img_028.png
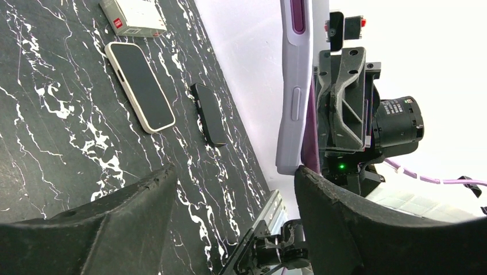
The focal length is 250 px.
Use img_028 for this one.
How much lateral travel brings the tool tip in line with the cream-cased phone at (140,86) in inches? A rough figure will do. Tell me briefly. Looks like 6 inches to the left.
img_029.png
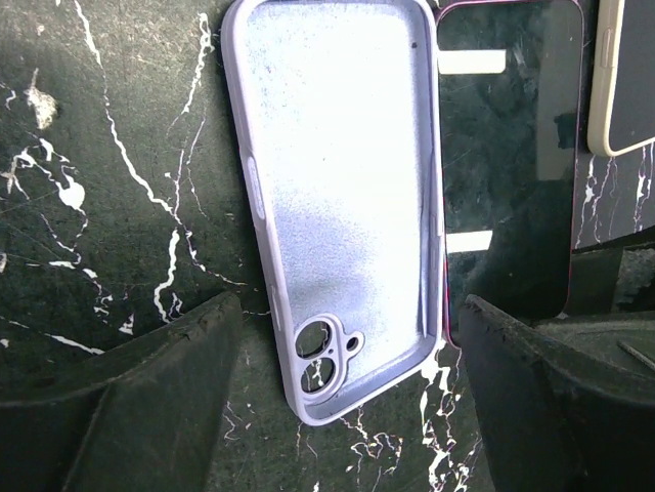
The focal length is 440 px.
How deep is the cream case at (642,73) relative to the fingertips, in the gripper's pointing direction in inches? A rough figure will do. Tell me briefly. 6 inches or so.
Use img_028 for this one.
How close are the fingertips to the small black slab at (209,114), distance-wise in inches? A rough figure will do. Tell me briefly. The gap is 17 inches.
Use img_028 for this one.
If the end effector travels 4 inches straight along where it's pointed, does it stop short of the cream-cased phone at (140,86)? yep
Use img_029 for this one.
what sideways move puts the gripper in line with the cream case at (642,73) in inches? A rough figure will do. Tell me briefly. 6 inches to the right, roughly.
